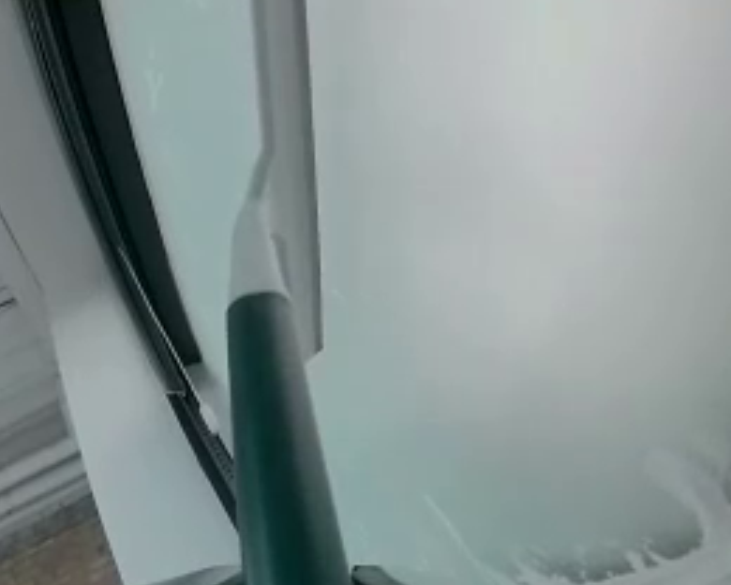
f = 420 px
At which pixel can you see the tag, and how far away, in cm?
I don't see a tag.
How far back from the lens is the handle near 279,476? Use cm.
9 centimeters.
